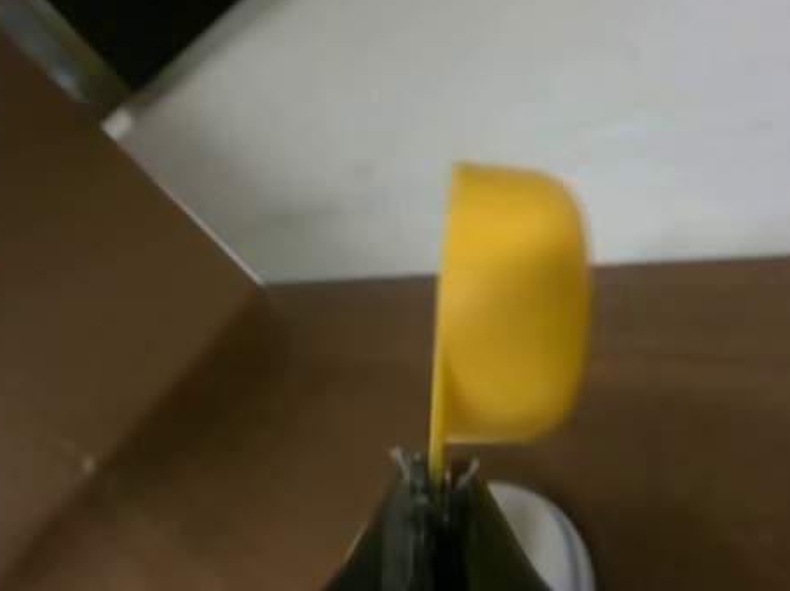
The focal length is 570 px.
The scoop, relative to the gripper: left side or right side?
Easy: right.
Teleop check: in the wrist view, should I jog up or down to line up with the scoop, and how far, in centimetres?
Nudge it 3 cm up.
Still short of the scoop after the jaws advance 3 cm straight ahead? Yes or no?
no
